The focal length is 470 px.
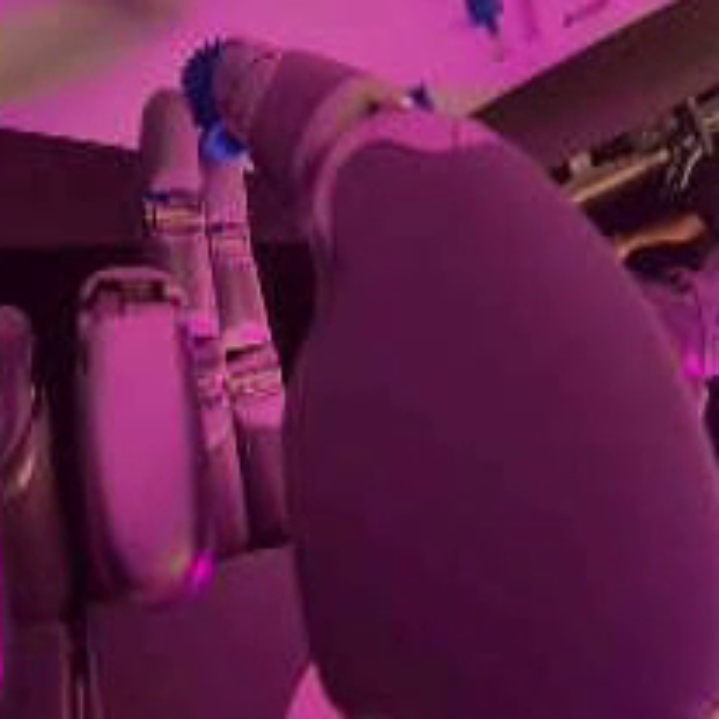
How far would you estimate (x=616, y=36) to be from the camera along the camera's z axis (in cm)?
24.7

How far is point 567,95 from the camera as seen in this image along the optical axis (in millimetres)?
335

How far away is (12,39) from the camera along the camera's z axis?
3.65 inches

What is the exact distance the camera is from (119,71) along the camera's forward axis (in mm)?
129

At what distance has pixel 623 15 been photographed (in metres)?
0.216

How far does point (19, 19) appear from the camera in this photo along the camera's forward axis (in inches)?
3.45

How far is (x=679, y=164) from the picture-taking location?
1201 millimetres

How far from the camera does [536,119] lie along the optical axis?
14.51 inches
